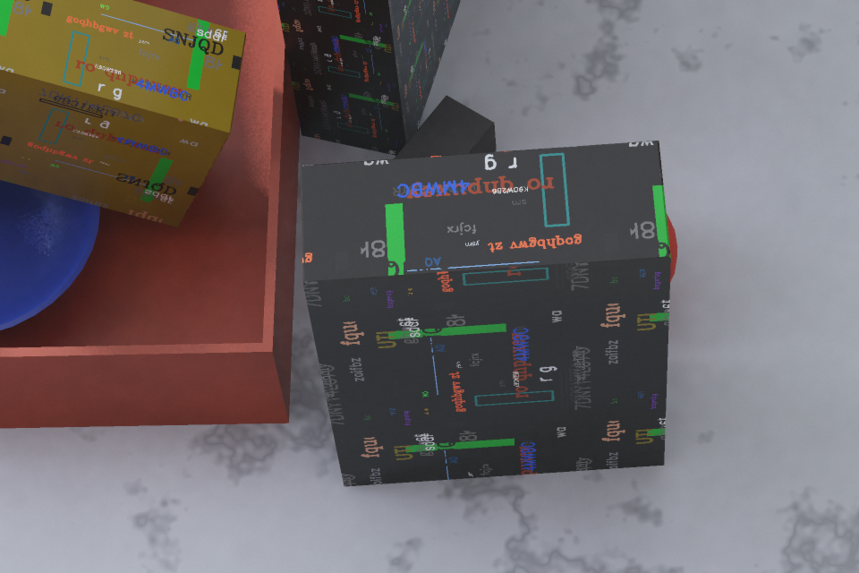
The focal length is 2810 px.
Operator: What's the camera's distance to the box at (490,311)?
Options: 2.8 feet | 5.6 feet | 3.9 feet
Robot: 3.9 feet
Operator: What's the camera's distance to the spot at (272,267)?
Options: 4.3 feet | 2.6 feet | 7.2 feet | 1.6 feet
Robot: 4.3 feet
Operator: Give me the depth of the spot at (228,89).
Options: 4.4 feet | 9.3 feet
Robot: 4.4 feet
